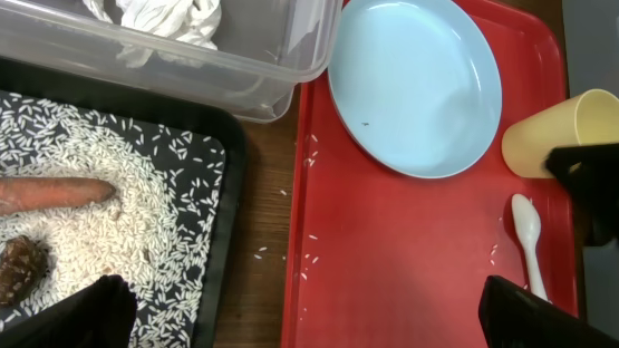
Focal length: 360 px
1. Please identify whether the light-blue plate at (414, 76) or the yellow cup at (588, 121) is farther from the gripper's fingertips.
the yellow cup
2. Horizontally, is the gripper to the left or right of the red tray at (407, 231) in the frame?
left
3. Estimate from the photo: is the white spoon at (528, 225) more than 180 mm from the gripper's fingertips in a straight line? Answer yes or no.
yes
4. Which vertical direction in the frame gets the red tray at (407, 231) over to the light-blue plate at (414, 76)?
up
